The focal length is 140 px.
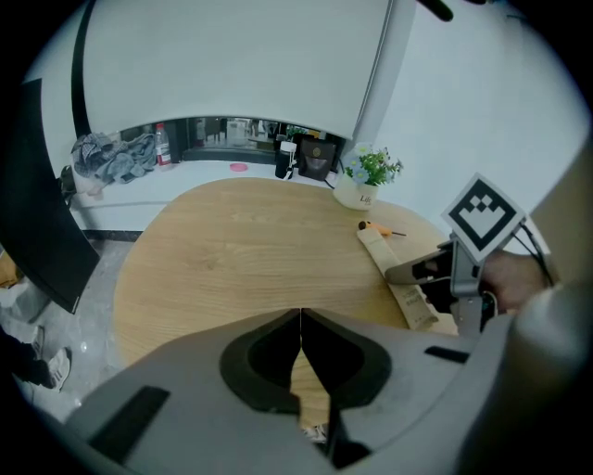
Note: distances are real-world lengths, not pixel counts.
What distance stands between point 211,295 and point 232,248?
7.4 cm

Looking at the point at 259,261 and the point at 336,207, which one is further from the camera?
the point at 336,207

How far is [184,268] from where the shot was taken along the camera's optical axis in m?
0.150

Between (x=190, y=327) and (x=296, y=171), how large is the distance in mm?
773

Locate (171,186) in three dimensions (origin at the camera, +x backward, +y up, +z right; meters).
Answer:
(-0.417, 0.200, -0.486)

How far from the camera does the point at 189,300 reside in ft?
0.412

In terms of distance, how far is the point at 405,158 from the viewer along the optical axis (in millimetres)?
515

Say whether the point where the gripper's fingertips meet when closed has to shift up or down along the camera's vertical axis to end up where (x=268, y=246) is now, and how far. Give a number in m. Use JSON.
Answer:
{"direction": "up", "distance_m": 0.040}

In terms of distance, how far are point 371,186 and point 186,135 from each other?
984 millimetres

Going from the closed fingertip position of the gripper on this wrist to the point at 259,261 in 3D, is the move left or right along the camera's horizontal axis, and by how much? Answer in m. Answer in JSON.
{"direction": "left", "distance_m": 0.059}

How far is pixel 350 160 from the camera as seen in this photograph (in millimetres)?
281

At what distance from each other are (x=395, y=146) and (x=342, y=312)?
697 millimetres

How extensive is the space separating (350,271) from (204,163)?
32.66 inches

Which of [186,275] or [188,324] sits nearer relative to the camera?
[188,324]

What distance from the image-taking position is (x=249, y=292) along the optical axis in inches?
5.97

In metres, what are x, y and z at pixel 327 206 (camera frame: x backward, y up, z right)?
(-0.350, 0.080, 0.077)

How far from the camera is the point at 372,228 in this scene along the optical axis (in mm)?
264

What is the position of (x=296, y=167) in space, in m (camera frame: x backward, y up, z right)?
(-0.712, 0.380, -0.002)

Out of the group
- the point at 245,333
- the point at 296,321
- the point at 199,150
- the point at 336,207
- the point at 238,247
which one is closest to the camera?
the point at 245,333

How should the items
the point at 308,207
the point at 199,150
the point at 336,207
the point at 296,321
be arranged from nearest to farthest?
the point at 296,321 → the point at 308,207 → the point at 336,207 → the point at 199,150

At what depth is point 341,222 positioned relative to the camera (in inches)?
12.12

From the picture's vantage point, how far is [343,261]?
0.220 m

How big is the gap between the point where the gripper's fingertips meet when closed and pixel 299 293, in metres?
0.057

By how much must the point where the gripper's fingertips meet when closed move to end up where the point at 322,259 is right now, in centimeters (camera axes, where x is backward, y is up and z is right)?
(-10.4, 1.9, 3.2)

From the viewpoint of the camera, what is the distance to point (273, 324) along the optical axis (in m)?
0.079

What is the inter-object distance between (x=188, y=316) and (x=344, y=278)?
0.200 m

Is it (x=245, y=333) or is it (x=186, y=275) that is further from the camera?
(x=186, y=275)
